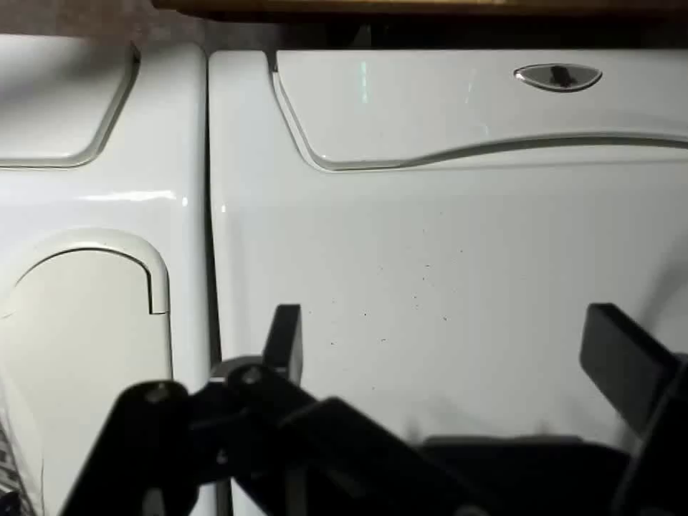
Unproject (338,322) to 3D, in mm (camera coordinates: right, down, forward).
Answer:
(-5, 56, 456)

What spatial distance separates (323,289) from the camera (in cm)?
45.2

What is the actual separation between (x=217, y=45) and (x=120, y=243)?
26.4 cm

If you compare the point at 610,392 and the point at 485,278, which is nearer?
the point at 610,392

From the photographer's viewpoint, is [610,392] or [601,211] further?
[601,211]

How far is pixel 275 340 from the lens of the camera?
13.4cm

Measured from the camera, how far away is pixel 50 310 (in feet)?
1.294

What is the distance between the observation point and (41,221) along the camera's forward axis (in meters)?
0.398

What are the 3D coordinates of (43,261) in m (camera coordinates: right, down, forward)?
(-0.226, 0.002, 0.396)

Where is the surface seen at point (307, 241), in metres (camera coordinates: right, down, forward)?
(-0.031, -0.014, 0.447)

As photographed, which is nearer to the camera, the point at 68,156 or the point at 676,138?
the point at 68,156

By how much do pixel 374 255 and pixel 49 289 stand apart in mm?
256

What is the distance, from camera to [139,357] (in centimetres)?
40.1

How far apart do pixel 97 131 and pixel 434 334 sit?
326mm

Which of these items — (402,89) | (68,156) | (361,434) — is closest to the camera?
(361,434)

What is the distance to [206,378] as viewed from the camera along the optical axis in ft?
1.372

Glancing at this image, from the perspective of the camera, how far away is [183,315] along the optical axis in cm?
40.9

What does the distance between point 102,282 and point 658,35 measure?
644 mm

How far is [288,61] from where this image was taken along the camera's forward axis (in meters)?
0.490

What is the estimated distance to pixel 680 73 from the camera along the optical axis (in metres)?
0.555

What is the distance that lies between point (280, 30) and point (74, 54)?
21.3cm

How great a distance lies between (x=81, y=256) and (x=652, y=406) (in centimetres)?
38.9

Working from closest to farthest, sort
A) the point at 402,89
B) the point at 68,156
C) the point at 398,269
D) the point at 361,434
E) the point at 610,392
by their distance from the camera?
the point at 361,434, the point at 610,392, the point at 68,156, the point at 398,269, the point at 402,89
